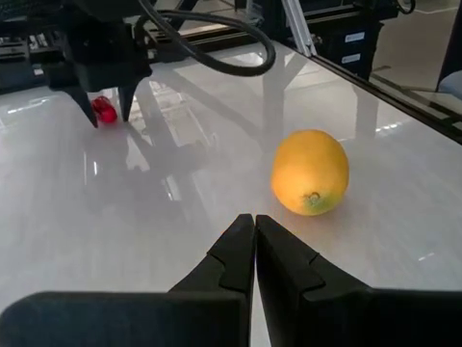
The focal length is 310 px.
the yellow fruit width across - 5.2 cm.
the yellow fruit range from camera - 20.9 cm.
